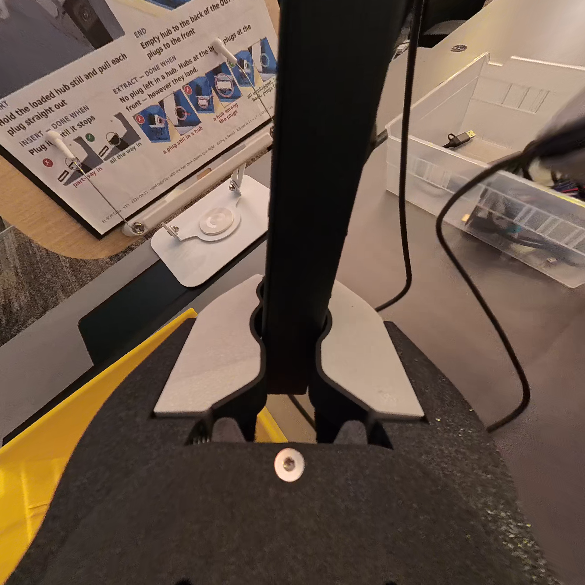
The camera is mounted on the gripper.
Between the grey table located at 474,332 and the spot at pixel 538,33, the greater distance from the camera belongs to the spot at pixel 538,33.
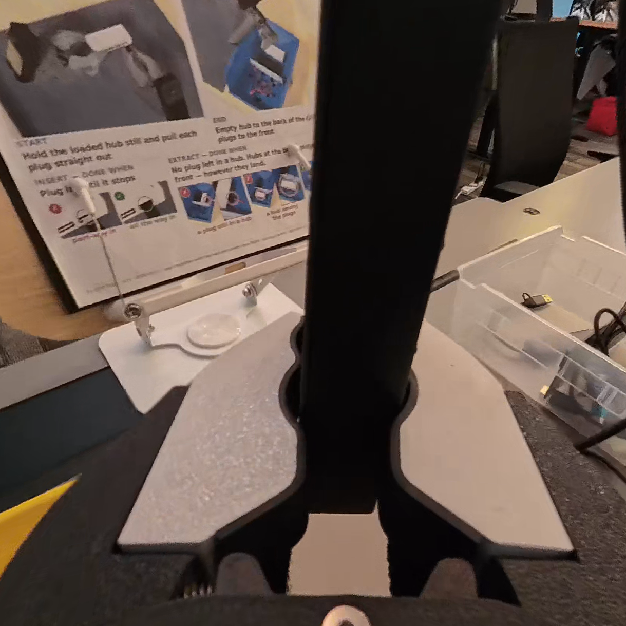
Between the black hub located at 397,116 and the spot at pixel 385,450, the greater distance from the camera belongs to the spot at pixel 385,450.
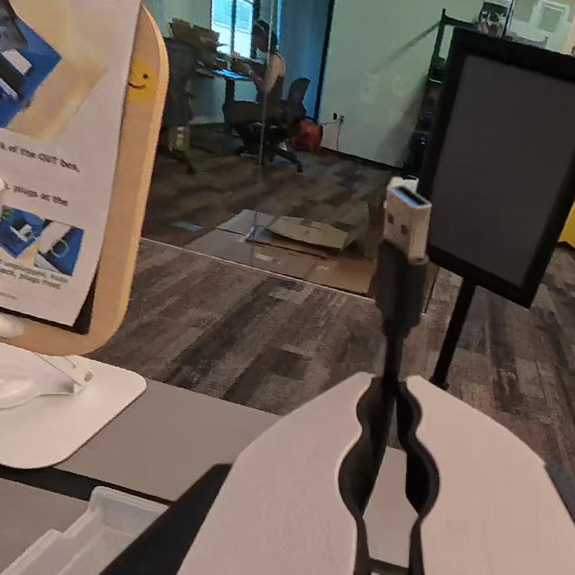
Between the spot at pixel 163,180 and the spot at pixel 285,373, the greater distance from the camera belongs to the spot at pixel 163,180.
